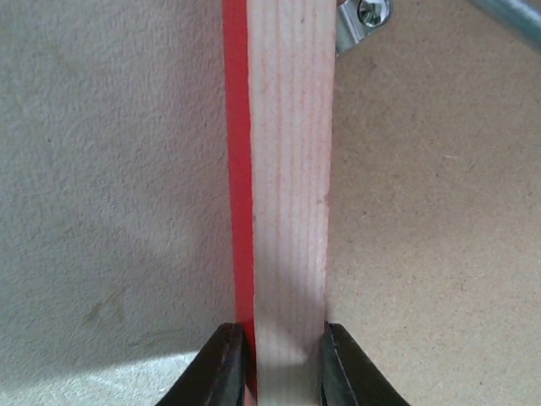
Which is farther from the spot the photo was taken from, the spot at column 421, row 262 or the spot at column 278, row 263? Answer: the spot at column 421, row 262
Estimate the distance from the camera to the spot at column 250, row 268. Answer: 3.0 in
How far is the spot at column 325, row 161 from me, looking through this camera? Answer: 2.8 in
